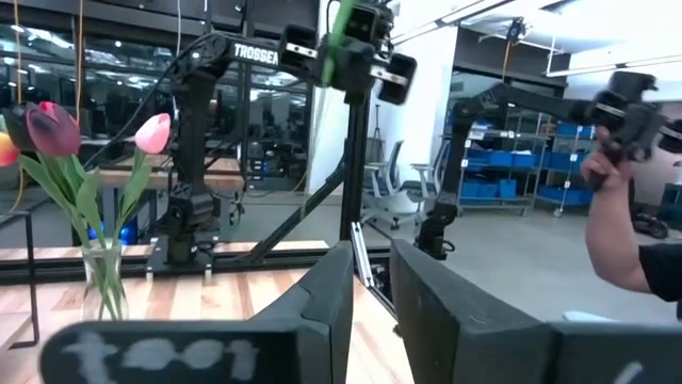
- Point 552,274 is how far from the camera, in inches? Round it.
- Roughly 125 in.
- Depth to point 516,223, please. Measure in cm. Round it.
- 502 cm from the camera.
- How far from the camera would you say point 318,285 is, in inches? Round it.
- Close to 3 in.
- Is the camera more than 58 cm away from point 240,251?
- Yep.
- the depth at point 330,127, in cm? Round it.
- Roughly 389 cm.
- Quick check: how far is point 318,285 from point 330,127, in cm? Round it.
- 390 cm
